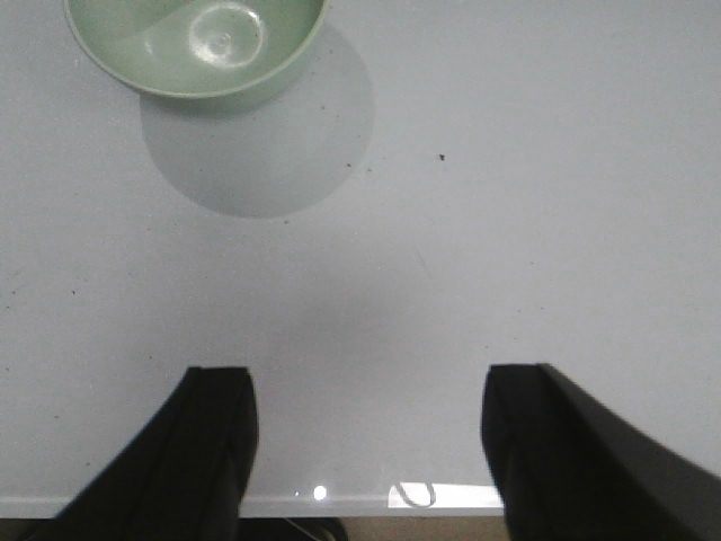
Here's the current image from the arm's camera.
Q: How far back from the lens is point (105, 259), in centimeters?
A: Estimated at 30.8 cm.
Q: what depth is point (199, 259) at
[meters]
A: Close to 0.310 m.
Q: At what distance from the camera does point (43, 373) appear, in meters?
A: Estimated at 0.294 m.
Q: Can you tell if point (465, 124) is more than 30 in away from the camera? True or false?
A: false
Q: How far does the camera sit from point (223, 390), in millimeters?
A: About 100 mm from the camera.
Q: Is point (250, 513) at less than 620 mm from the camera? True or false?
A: true
